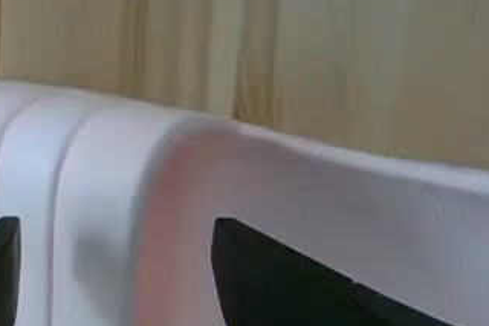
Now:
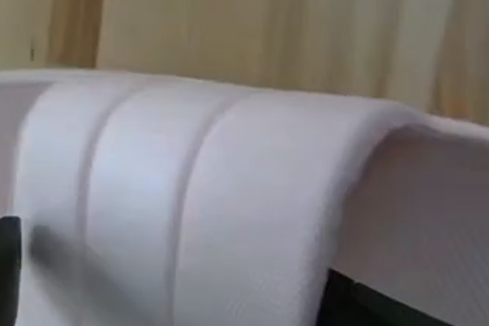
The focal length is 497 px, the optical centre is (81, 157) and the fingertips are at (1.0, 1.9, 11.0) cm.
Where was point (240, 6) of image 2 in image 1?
[101, 28]
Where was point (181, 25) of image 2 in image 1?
[59, 43]
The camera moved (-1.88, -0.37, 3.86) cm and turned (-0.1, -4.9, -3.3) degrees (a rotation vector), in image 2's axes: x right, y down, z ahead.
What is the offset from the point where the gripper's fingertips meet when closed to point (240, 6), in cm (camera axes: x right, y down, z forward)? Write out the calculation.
Same point in image 1: (101, 28)
Lens distortion: small
Corrected for the turn = (101, 28) rotated by (0.1, 4.9, 3.3) degrees = (151, 29)
Parallax in x = 151 − 240 = -89 px
Pixels from centre = 151 − 81 = 70 px
Depth = (focal length × move right − pixels from centre × move ahead) / parallax = (497 × (-1.88) − 70 × 3.86) / (-89) = (-934.36 − 270.2) / (-89) = -1204.56 / (-89) = 13.5 cm
Right of the camera = (x − centre x) × depth / focal length = (240 − 81) × 13.5 / 497 = 4.3 cm
Down from the camera = (y − centre y) × depth / focal length = (6 − 157) × 13.5 / 497 = -4.1 cm
From the fingertips = (right, down, depth) − fingertips = (4.3, -4.1, 13.5) − (1.0, 1.9, 11.0) = (3.3, -6.0, 2.5) cm
Between the fingers? no
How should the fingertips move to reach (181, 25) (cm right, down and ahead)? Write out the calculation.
Same point in image 1: (59, 43)
Lens distortion: small
Corrected for the turn = (59, 43) rotated by (0.1, 4.9, 3.3) degrees = (108, 42)
Parallax in x = 108 − 181 = -73 px
Pixels from centre = 108 − 81 = 27 px
Depth = (focal length × move right − pixels from centre × move ahead) / parallax = (497 × (-1.88) − 27 × 3.86) / (-73) = (-934.36 − 104.22) / (-73) = -1038.58 / (-73) = 14.2 cm
Right of the camera = (x − centre x) × depth / focal length = (181 − 81) × 14.2 / 497 = 2.9 cm
Down from the camera = (y − centre y) × depth / focal length = (25 − 157) × 14.2 / 497 = -3.8 cm
From the fingertips = (right, down, depth) − fingertips = (2.9, -3.8, 14.2) − (1.0, 1.9, 11.0) = (1.9, -5.7, 3.2) cm
Between the fingers? no
